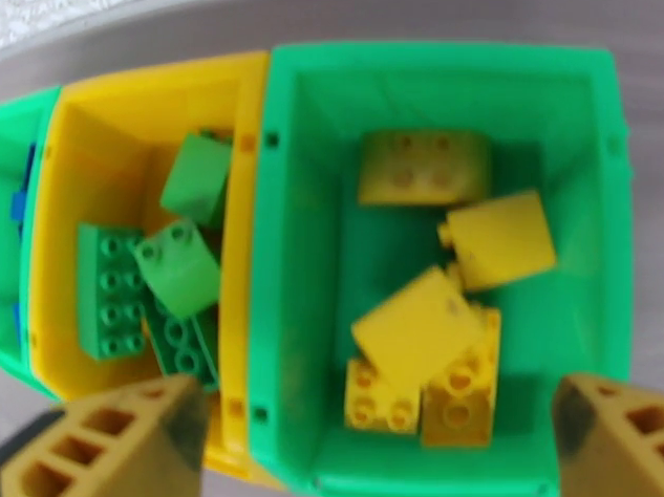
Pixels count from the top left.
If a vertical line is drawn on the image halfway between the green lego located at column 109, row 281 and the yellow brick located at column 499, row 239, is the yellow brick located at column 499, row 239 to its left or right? Right
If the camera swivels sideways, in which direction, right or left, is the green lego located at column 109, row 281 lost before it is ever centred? Right
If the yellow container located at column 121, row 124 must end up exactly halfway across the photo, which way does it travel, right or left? Right
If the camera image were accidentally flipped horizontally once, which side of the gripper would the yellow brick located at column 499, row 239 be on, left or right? Left
